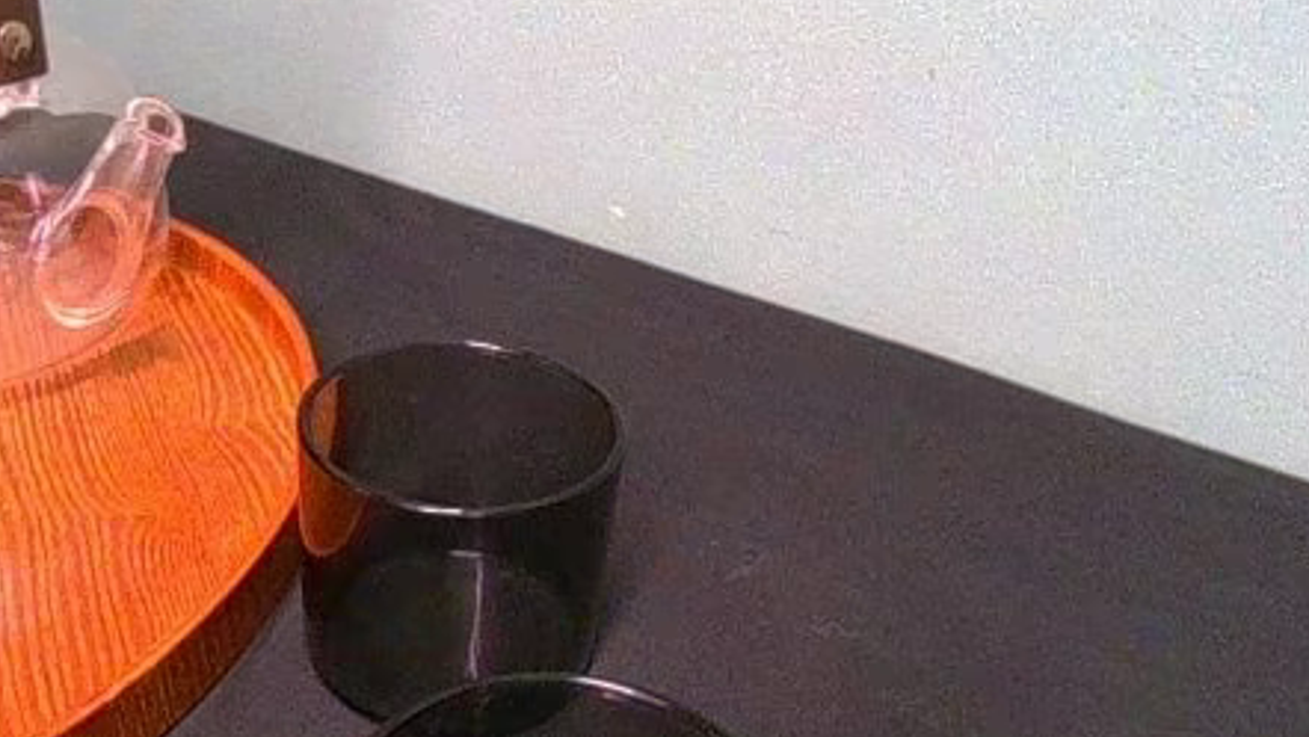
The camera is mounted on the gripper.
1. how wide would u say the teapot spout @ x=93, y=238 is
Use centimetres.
About 2.6 cm across.
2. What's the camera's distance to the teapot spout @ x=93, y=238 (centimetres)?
It's roughly 30.8 cm from the lens.
